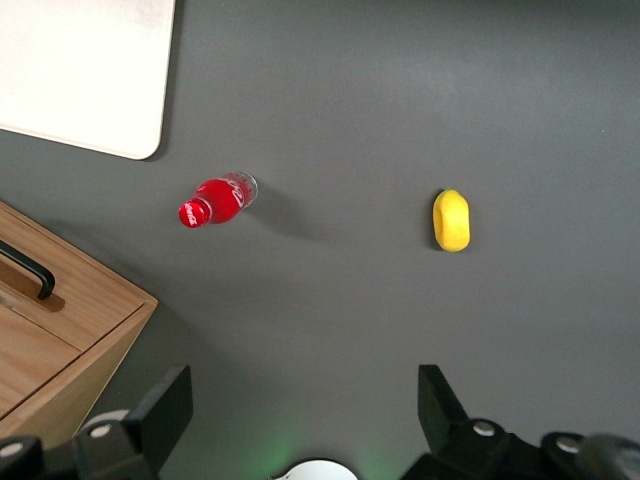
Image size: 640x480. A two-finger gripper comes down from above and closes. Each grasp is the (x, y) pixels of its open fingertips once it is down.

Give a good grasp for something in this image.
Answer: [[435, 249], [468, 192]]

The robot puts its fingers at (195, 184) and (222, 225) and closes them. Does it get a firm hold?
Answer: Yes

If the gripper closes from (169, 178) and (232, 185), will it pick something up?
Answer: No

